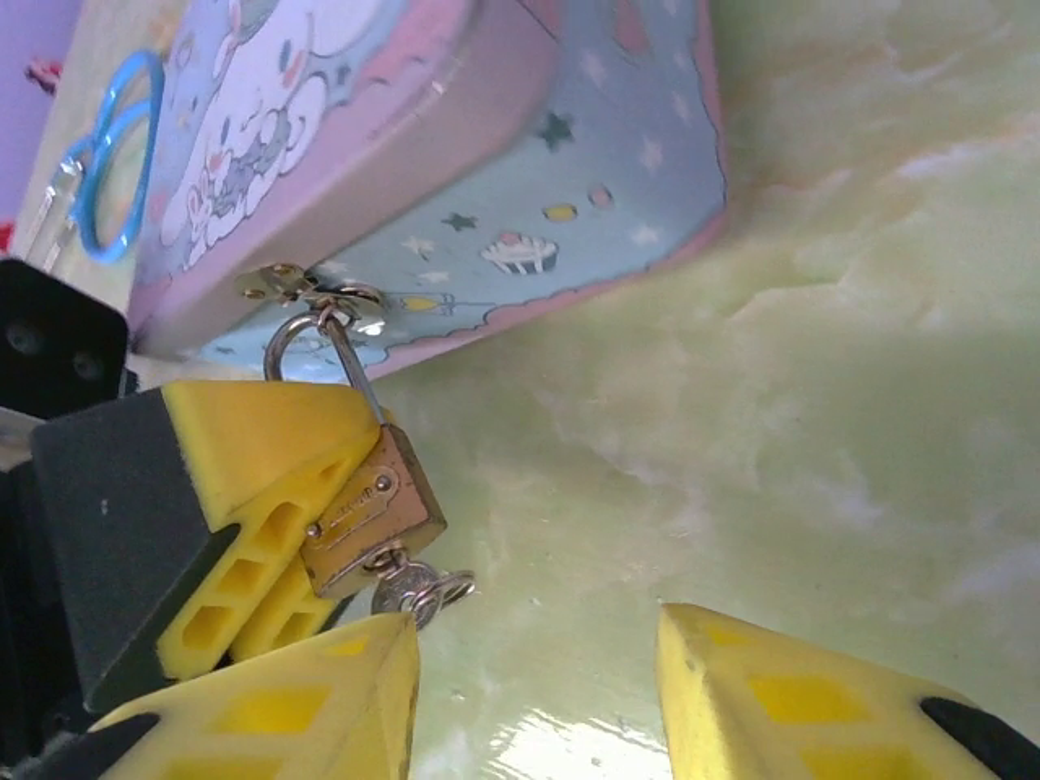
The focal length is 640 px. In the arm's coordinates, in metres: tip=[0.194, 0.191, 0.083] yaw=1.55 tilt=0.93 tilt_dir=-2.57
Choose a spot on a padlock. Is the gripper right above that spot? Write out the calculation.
Padlock: pixel (371, 507)
Where the gripper would land: (722, 614)
Offset right in the picture ≈ -0.044 m
Offset up in the picture ≈ 0.023 m
Picture right, in the arm's axes = (cos(yaw), sin(yaw)) = (cos(1.55), sin(1.55)) = (0.021, 1.000)
Picture up, in the arm's axes = (-sin(yaw), cos(yaw)) = (-1.000, 0.021)
Move = offset right × picture right + offset up × picture up = -0.044 × (0.021, 1.000) + 0.023 × (-1.000, 0.021) = (-0.024, -0.044) m
New position = tip + move = (0.194, 0.191) + (-0.024, -0.044) = (0.170, 0.147) m
Distance to move = √((-0.024)² + (-0.044)²) = 0.050 m
Lined up (within 0.02 m)? 0.050 ≥ 0.02, so no
